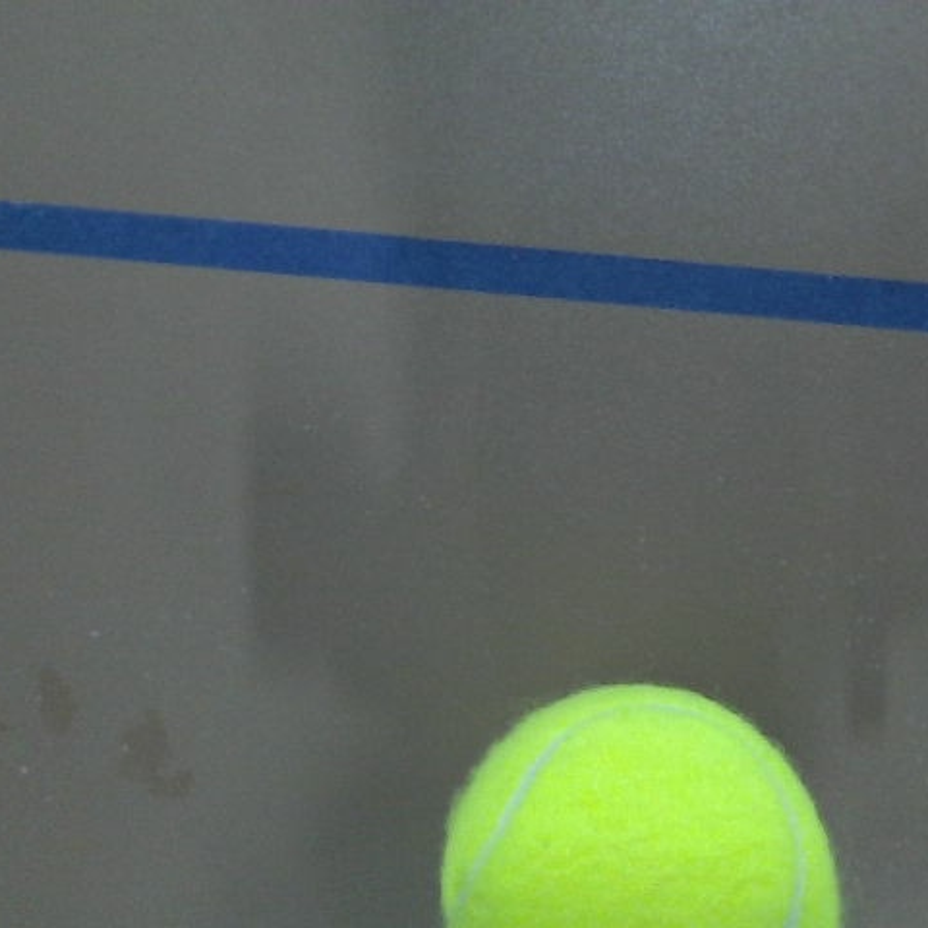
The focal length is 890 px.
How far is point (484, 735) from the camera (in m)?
0.195
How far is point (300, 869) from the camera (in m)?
0.197
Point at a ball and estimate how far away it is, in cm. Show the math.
Pixel: (633, 807)
Edge pixels: (453, 806), (812, 806)
Size in pixels = 812 - 453 = 359 px
Physical size: about 6.1 cm
Distance = focal length * physical size / size in pixels = 890 * 6.1 / 359 = 15.1 cm
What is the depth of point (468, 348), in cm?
18.9
